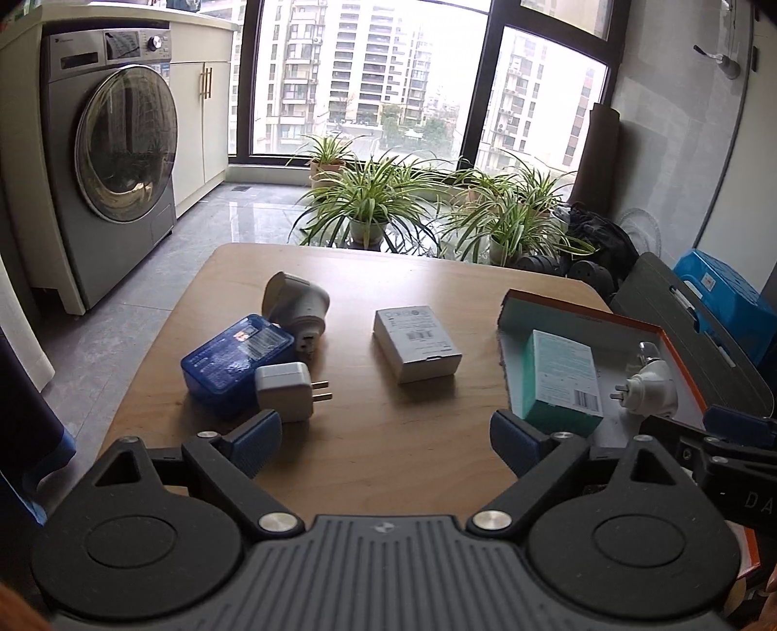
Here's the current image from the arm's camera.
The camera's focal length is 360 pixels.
Give the 3D coordinates of the white plug adapter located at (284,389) relative to the camera origin, in m, with the axis convention x right, y down, z forward.
=> -0.069, 0.038, 0.239
